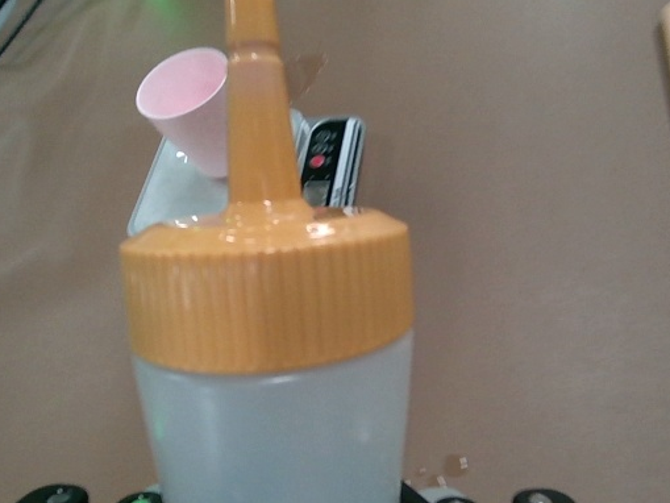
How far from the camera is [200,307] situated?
79mm

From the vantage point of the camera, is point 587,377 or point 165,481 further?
point 587,377

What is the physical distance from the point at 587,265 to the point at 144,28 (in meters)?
0.625

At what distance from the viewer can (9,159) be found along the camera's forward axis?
61.6 centimetres

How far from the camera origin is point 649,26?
18.32 inches

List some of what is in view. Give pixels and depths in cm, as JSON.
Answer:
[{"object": "pink cup", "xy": [187, 107], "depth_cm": 41.9}, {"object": "bottle", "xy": [270, 393], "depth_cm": 8.2}]

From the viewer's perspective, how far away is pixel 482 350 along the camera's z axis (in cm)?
35.5

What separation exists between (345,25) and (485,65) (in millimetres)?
175

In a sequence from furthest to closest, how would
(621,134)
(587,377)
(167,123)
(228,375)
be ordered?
(621,134) > (167,123) > (587,377) > (228,375)

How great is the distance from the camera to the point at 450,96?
1.594ft

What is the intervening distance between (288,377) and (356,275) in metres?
0.020

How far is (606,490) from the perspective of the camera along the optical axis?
0.292m

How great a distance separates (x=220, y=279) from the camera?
0.079m

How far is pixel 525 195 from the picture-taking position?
41.0cm

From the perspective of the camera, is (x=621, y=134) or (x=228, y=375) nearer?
(x=228, y=375)

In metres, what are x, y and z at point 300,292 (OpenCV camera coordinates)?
(-0.005, 0.007, 0.081)

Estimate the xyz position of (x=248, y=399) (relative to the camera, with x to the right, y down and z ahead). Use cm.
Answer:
(-1.4, 2.4, 8.2)

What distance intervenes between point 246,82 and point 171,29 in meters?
0.664
